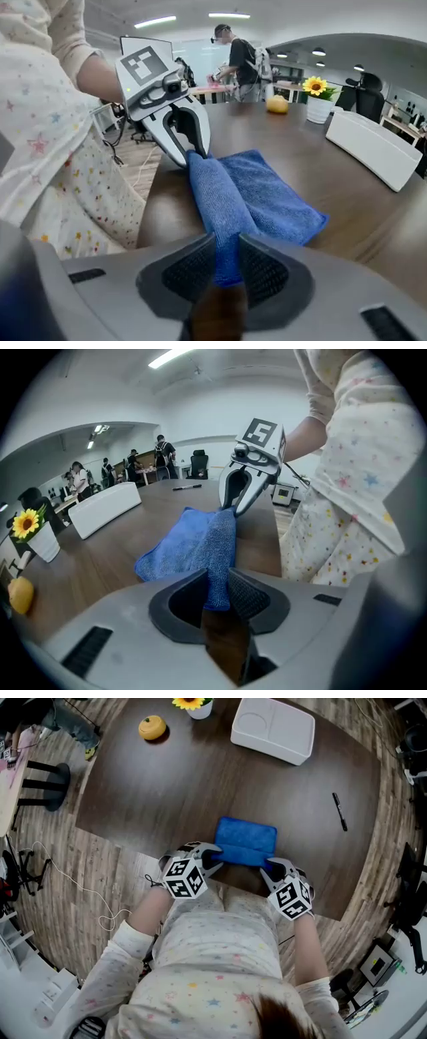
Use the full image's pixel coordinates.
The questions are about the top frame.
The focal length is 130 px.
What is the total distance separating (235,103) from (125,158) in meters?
2.057

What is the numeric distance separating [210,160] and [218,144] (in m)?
0.126

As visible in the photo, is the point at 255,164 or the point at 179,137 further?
the point at 179,137

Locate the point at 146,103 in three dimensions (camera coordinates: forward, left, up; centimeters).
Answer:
(17.2, 10.0, 9.8)

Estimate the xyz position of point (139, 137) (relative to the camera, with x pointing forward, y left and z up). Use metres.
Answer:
(2.431, 1.477, 0.654)

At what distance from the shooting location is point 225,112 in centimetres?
52.9

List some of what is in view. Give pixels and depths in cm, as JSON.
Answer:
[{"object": "rolled towel", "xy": [230, 205], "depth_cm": 13.0}]

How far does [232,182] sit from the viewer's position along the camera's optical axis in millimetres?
152

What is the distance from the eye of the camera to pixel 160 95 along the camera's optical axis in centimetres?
17.5

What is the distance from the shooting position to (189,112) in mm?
200

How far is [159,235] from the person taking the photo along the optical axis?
0.478ft

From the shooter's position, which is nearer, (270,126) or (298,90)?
(270,126)

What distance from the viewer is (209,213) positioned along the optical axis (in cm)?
12.7

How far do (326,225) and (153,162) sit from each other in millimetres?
1955

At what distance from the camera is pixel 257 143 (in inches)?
11.63

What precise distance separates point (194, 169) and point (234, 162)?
0.269 feet

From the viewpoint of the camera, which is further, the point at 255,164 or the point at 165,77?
the point at 255,164

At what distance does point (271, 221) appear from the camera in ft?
0.431
